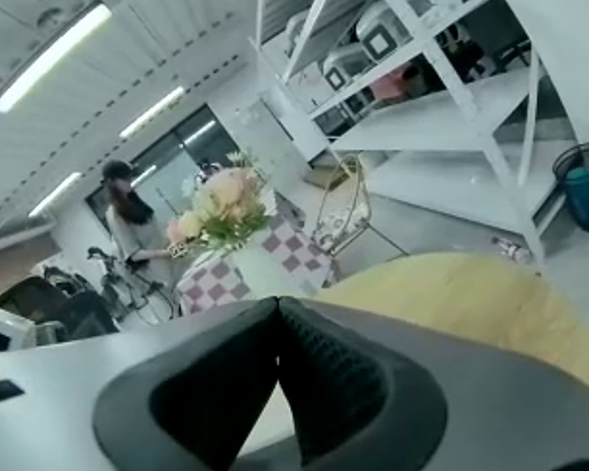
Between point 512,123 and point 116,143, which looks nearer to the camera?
point 512,123

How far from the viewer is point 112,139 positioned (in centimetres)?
388.8

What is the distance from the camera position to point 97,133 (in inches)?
139.71

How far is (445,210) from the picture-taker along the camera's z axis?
1.59 metres

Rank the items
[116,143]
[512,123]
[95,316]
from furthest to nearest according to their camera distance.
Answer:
[116,143], [512,123], [95,316]

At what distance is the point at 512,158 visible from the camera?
4.498ft

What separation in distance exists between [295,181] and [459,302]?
4.73m

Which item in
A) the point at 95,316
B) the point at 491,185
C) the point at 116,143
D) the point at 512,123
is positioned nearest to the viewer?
the point at 95,316

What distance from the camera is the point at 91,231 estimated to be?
4.30 meters

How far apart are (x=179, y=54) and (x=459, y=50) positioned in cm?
358.1

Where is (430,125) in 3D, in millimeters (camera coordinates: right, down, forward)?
(731, -550, 1387)

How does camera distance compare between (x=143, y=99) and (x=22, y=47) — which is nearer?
(x=22, y=47)

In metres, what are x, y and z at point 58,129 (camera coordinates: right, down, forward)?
(-3.078, -1.203, 2.938)

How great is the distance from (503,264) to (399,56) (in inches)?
35.46

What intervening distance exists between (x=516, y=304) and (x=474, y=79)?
2164 mm

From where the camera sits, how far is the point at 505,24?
39.60 inches

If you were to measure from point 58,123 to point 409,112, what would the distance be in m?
3.96

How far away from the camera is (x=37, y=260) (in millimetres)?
4226

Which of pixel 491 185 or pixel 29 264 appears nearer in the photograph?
pixel 491 185

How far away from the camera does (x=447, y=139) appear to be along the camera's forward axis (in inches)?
44.90

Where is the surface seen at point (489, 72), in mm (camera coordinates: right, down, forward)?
(1519, -1148, 1736)

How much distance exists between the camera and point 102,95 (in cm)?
300.2

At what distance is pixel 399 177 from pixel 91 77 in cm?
342.6
